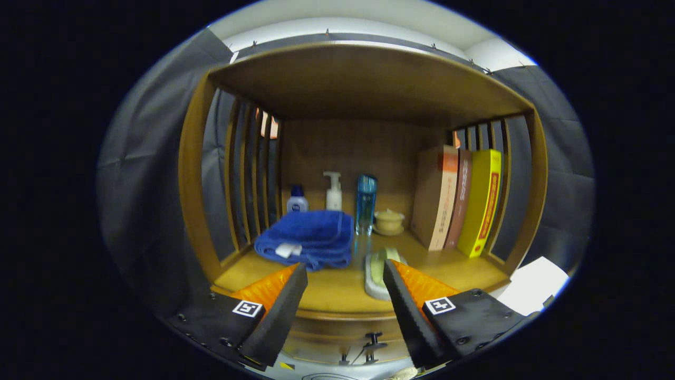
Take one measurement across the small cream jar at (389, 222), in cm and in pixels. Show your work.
True size ≈ 7.6 cm
Edge pixels: (375, 222), (403, 223)
Size in the image = √((403 - 375)² + (223 - 222)²) = 28 px
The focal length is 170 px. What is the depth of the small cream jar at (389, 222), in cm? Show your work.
Depth = focal length · true size / size in the image = 170 · 7.6 / 28 = 46.1 cm
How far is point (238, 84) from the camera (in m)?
0.19
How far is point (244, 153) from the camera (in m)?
0.29
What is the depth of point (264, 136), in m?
0.37
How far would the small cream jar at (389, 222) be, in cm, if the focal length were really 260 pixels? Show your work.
Depth = focal length · true size / size in the image = 260 · 7.6 / 28 = 70.6 cm
